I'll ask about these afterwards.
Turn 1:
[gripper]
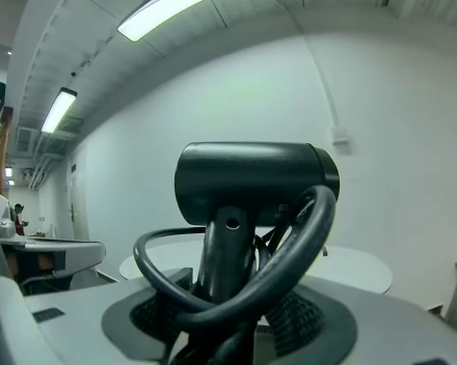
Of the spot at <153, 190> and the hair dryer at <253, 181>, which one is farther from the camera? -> The spot at <153, 190>.
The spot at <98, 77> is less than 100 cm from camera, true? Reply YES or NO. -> NO.
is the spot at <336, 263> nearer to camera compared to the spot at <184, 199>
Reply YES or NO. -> NO.
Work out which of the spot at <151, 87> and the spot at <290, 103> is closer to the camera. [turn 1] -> The spot at <290, 103>.
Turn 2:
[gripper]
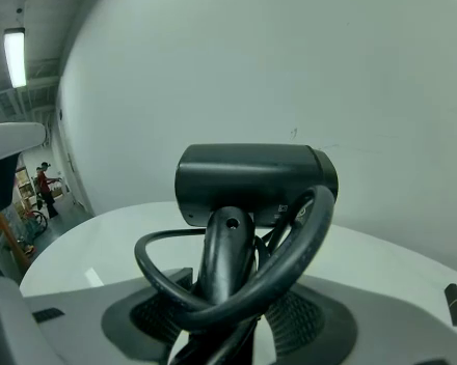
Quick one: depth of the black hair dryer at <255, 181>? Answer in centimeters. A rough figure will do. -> 10 cm.
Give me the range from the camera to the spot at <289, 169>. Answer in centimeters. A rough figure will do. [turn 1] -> 10 cm.
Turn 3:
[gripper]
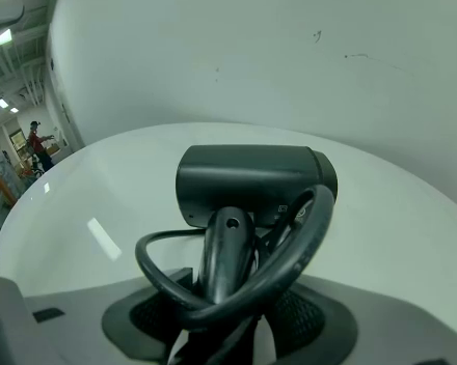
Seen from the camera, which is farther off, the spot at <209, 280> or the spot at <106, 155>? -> The spot at <106, 155>.
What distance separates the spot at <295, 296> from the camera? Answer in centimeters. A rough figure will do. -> 6 cm.
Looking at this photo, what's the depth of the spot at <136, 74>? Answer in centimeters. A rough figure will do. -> 51 cm.
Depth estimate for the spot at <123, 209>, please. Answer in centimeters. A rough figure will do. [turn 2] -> 53 cm.
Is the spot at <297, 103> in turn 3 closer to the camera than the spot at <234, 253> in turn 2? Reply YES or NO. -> NO.
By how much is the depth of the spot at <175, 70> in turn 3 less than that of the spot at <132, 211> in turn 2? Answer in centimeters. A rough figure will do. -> 9 cm.
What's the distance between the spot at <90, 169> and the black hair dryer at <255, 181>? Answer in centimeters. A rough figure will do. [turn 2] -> 186 cm.
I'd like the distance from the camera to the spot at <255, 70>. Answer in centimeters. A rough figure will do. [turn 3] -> 32 cm.
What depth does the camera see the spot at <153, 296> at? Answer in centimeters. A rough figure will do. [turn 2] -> 6 cm.
